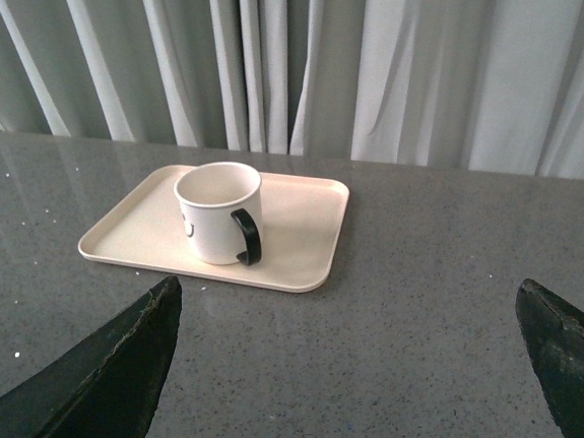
**Question:** Estimate how much forward motion is left before the fingertips come level with the mug. I need it in mm. Number only.
**Answer:** 268

**Question:** Estimate how much forward motion is left before the fingertips come level with the plate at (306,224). I need it in mm. Number only.
**Answer:** 367

